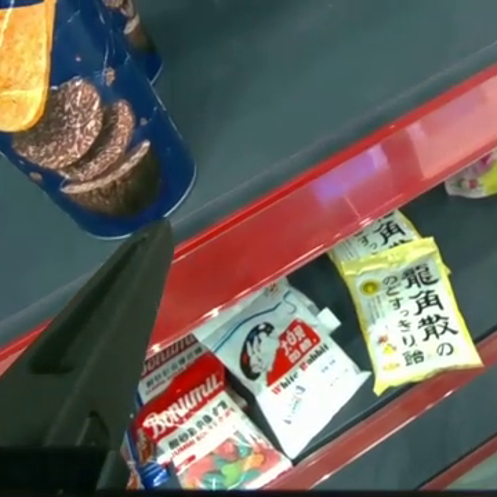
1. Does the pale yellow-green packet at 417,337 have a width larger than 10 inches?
no
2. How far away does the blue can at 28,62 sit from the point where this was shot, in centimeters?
about 14.7 centimeters
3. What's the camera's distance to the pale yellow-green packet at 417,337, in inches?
about 22.3 inches
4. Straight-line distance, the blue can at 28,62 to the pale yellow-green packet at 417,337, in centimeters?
about 49.9 centimeters
